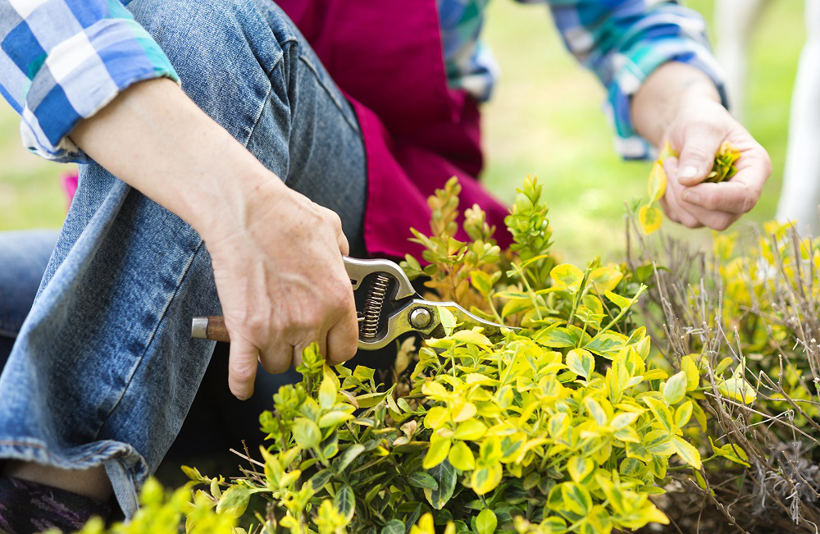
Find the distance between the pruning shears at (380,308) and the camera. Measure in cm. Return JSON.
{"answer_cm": 63.7}
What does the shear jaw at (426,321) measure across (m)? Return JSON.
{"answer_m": 0.024}
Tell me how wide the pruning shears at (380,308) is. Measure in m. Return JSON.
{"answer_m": 0.055}
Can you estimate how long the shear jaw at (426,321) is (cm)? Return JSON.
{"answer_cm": 10.2}
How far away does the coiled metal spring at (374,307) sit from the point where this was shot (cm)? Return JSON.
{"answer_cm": 63.5}
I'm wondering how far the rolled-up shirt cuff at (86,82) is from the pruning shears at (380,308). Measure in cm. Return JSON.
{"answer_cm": 22.2}
